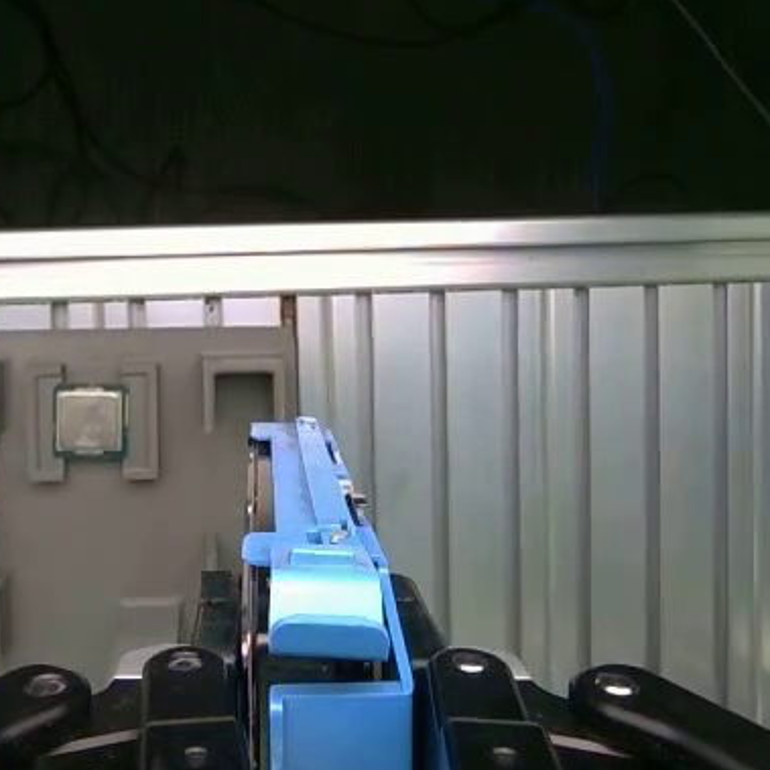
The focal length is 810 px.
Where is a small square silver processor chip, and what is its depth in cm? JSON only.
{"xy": [88, 411], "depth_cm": 40.1}
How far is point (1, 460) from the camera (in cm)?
40.7
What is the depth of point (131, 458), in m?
0.405
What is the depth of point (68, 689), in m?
0.099
